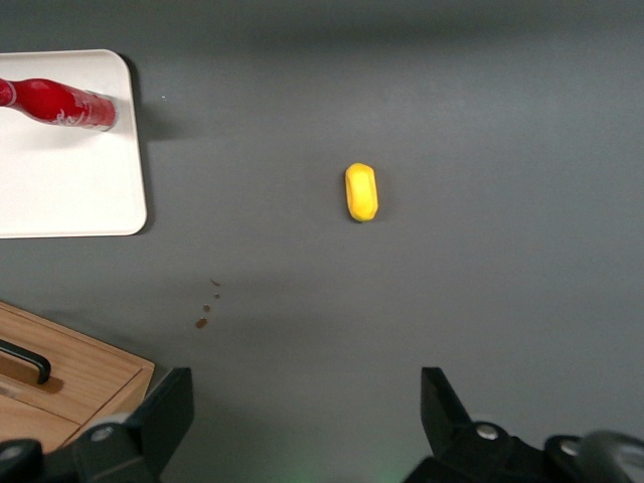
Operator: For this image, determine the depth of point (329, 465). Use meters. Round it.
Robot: Point (329, 465) sits about 0.67 m away.
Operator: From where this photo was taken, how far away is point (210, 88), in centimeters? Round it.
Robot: It's 56 cm away.
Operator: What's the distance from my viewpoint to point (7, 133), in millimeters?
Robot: Its depth is about 578 mm.
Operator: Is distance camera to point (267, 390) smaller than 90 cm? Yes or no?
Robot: yes
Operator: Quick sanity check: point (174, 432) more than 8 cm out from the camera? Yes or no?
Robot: yes
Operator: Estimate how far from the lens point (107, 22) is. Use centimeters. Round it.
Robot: 54 cm, roughly.
